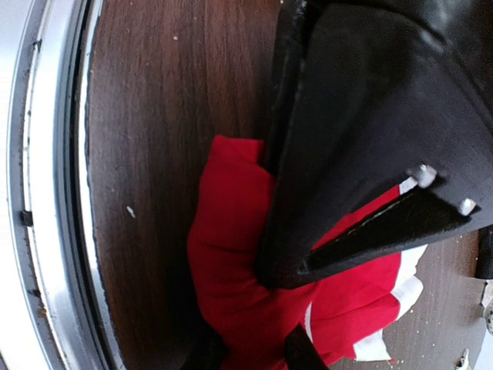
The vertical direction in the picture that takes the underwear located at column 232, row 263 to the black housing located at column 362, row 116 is up.
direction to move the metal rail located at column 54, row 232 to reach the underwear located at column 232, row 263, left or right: right
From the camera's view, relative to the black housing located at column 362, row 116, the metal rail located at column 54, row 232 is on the left.
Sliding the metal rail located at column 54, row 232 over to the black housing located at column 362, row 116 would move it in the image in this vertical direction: up.
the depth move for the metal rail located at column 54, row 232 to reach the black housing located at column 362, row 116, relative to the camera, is closer
